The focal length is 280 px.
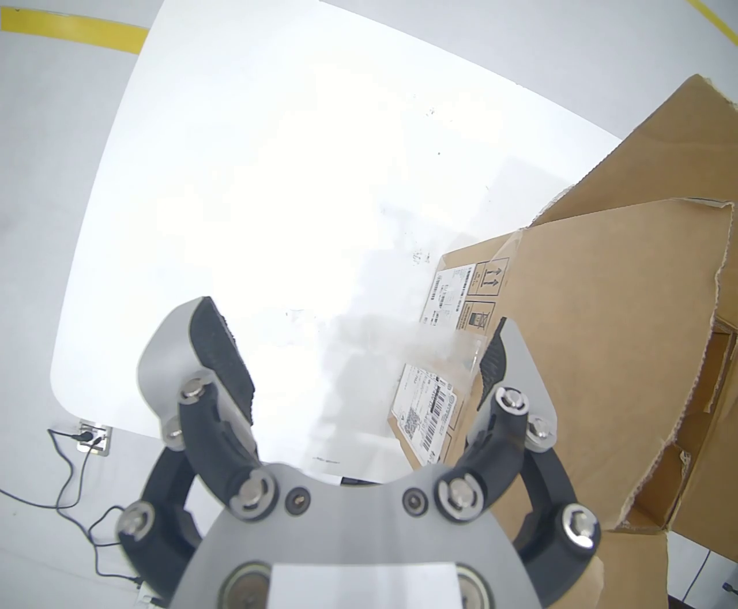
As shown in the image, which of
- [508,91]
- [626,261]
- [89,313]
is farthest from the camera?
[508,91]

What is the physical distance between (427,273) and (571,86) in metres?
1.332

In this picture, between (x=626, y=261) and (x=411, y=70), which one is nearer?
(x=626, y=261)

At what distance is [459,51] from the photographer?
0.950 m

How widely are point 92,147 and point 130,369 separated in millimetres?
964

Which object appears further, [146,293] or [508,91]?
[508,91]

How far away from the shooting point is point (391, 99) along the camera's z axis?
34.4 cm

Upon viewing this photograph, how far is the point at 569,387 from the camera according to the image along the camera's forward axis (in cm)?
13.5

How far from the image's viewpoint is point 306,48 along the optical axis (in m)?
0.325

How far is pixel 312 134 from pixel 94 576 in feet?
5.131

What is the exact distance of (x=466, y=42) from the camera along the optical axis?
95.0 cm

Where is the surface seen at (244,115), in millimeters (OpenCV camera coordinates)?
(-137, -231, 322)

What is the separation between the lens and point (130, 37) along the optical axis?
815 millimetres

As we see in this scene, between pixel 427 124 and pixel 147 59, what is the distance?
0.355 metres

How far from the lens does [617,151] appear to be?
14.8cm

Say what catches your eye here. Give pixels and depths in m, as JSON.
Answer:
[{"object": "box", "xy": [605, 345], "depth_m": 0.125}]

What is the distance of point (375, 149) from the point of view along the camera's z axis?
34.6cm

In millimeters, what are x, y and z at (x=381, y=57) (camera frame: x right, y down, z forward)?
(31, -320, 338)
